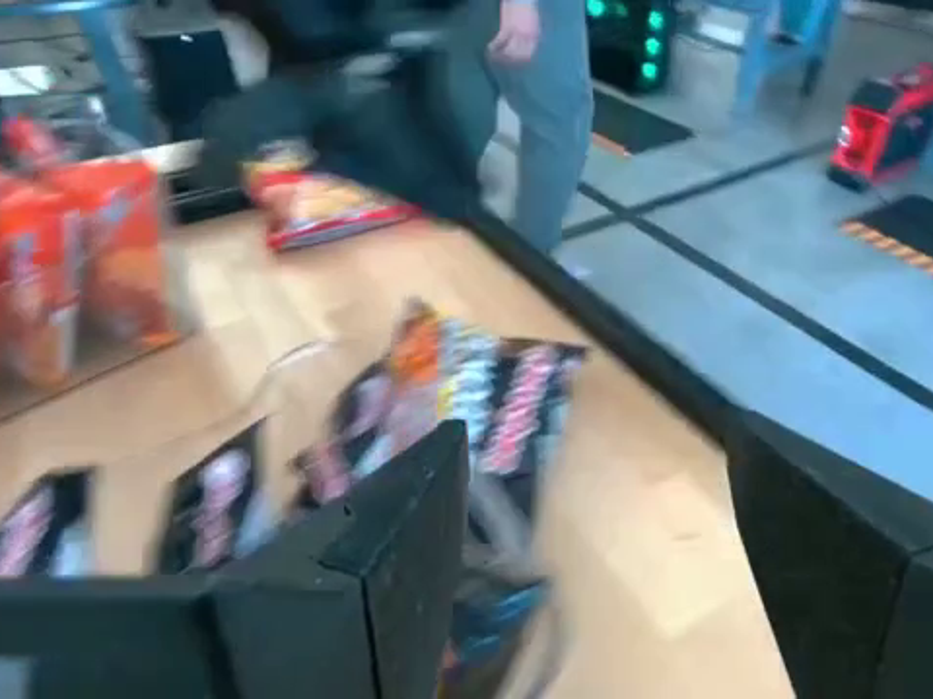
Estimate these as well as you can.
What up/down adjustment of the end effector, in its own frame, centers it on the dark packet at pixel 35,544? (Unit: mm) Roughly is fine. Use a full sentence. Measured in the wrist cam image, the dark packet at pixel 35,544's vertical distance from the end effector's aim line is 62 mm down.
In the photo, does the dark packet at pixel 35,544 appear to the left of the hand? Write 1 for yes and 0 for no. 1
What is the forward (approach-axis) distance from the jaw tips to the dark packet at pixel 35,544? (Unit: mm) Roughly is fine. Use a full sentence. Along the tool axis, the dark packet at pixel 35,544 sits beyond the tool tip by 54 mm.
